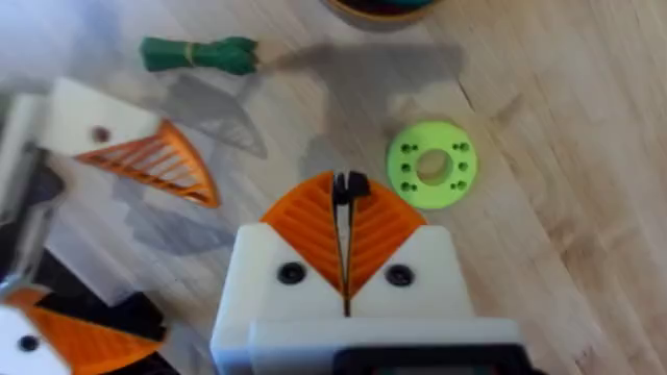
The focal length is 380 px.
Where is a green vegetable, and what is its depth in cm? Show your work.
Location: (199, 54)
Endpoints: (141, 56), (256, 56)
Span in the image = 256 - 141 = 115 px
Real span ≈ 10.1 cm
Depth = focal length · real span / span in the image = 380 · 10.1 / 115 = 33.4 cm
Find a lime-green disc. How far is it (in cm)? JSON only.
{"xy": [433, 165], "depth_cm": 39.4}
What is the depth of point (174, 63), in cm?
34.2
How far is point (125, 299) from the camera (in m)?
0.417
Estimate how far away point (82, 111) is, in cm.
20.4
